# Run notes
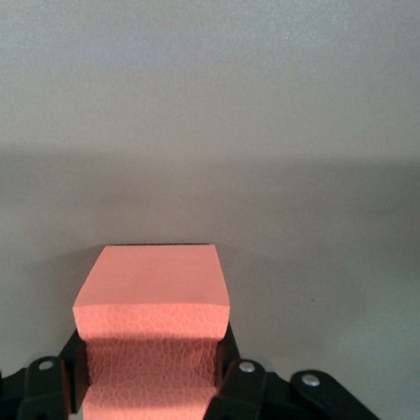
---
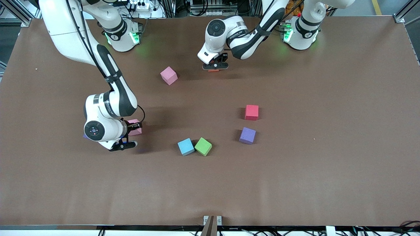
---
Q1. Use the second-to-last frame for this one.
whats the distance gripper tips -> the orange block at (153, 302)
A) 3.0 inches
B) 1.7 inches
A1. B

